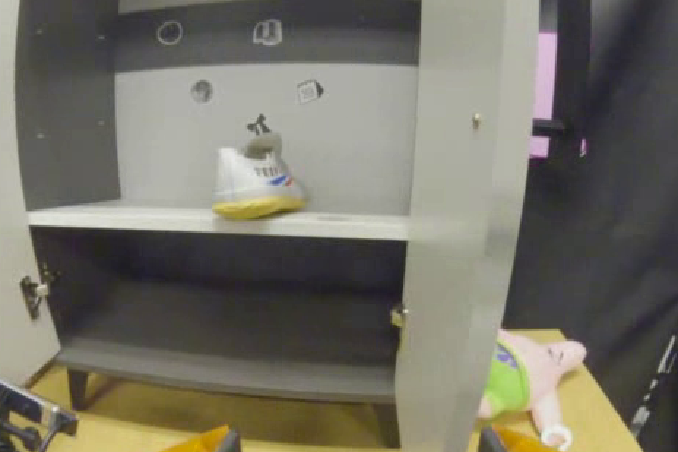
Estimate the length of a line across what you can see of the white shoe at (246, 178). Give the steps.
Real size ≈ 7.1 cm
Endpoints: (216, 186), (288, 169)
Size in the image = √((288 − 216)² + (186 − 169)²) = 74 px
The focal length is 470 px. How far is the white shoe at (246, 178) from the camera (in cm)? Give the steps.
Depth = focal length × real size / size in the image = 470 × 7.1 / 74 = 45.1 cm
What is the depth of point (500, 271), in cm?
20.8
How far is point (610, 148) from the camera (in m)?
0.90
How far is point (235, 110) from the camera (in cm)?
68.1
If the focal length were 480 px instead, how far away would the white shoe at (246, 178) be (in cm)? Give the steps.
Depth = focal length × real size / size in the image = 480 × 7.1 / 74 = 46.1 cm
